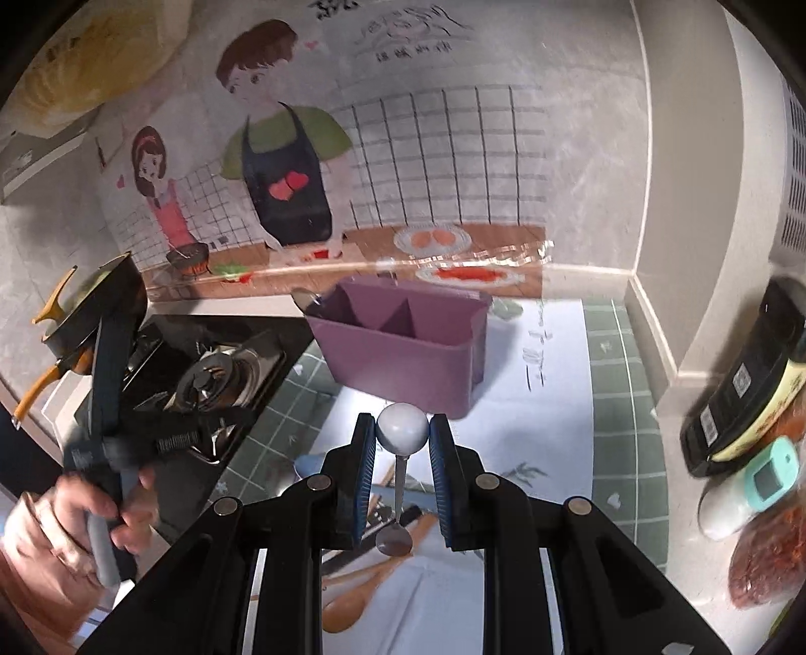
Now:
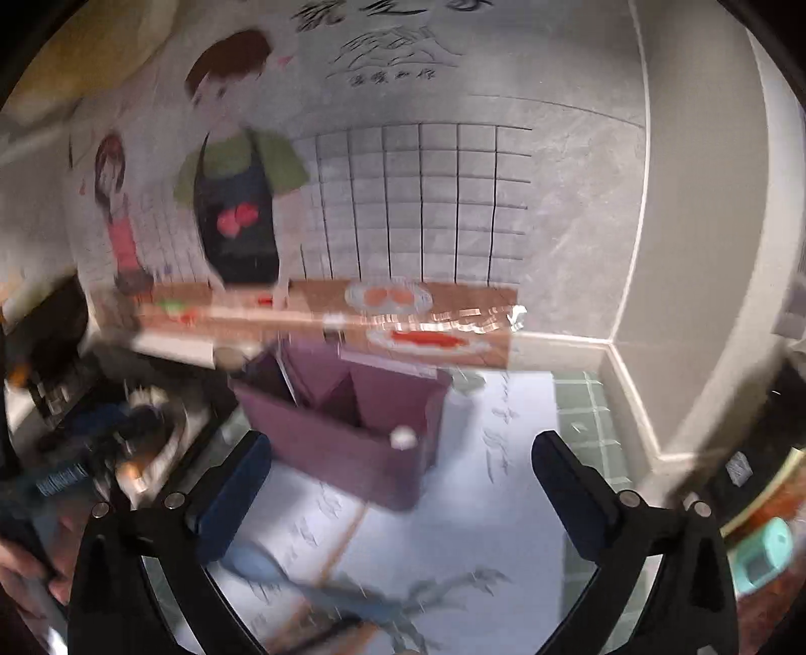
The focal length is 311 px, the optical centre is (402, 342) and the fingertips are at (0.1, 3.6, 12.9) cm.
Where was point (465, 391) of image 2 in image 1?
[506, 318]
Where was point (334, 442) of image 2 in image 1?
[398, 352]
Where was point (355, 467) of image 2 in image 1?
[415, 375]
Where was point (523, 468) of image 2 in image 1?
[557, 380]
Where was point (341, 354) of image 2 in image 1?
[397, 284]
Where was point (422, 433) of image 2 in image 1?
[469, 340]
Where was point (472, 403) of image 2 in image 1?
[512, 327]
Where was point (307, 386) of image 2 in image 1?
[369, 314]
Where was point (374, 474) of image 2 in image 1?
[432, 380]
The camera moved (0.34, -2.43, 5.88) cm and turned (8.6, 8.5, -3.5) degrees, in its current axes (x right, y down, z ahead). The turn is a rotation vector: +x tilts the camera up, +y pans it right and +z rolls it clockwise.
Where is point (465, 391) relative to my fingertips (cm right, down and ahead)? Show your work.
Match in image 1: (506, 318)
Lens distortion: too large to triangulate
Depth by eye ~ 38.1 cm
Right of the camera ~ 8.0 cm
Down from the camera ~ 6.2 cm
From the fingertips = (right, down, depth) - fingertips = (8.0, 6.2, 38.1) - (0.1, 3.6, 12.9) = (7.9, 2.6, 25.2) cm
Between the fingers? no
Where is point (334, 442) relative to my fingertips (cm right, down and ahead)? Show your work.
Match in image 1: (398, 352)
Lens distortion: too large to triangulate
Depth by eye ~ 21.9 cm
Right of the camera ~ -5.0 cm
Down from the camera ~ 7.4 cm
From the fingertips = (right, down, depth) - fingertips = (-5.0, 7.4, 21.9) - (0.1, 3.6, 12.9) = (-5.1, 3.8, 9.0) cm
Between the fingers? no
